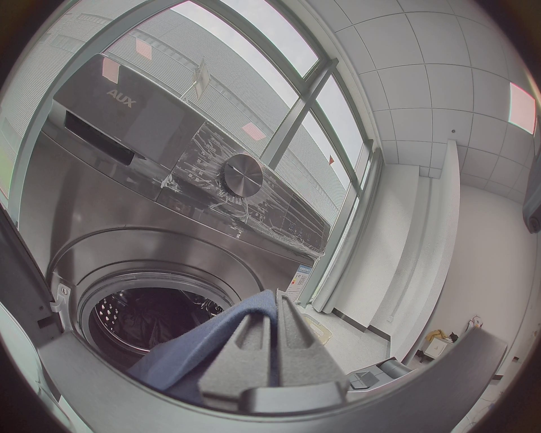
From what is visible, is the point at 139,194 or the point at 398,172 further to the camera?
the point at 398,172

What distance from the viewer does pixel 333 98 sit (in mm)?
1355

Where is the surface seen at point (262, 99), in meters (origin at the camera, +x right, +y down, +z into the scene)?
(-0.062, -0.924, 0.971)

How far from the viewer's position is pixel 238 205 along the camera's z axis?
0.199 m

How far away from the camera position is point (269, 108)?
1.030 metres

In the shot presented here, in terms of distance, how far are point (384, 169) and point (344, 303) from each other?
2.461 m

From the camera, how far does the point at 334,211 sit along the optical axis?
1945 mm

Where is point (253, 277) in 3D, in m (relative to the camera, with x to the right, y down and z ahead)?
(-0.032, 0.116, 0.257)

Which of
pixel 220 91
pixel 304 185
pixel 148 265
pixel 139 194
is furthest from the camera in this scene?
pixel 304 185

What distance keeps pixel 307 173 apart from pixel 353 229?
1213 mm

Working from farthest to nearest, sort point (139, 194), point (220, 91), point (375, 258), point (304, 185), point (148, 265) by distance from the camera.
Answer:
point (375, 258), point (304, 185), point (220, 91), point (148, 265), point (139, 194)

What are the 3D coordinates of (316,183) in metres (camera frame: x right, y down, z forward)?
(0.504, -0.348, 1.545)

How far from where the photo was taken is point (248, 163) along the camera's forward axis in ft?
0.625

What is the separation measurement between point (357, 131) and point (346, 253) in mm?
1893

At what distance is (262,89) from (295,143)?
1.769 ft

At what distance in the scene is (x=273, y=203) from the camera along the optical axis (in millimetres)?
239

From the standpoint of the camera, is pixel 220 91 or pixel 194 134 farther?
pixel 220 91

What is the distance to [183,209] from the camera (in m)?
0.162

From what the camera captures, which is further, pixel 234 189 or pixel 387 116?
pixel 387 116

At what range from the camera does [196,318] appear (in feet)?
1.234

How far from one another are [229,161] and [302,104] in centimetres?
131.5

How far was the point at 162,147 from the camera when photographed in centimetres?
12.8

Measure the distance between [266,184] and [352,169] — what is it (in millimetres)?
2155
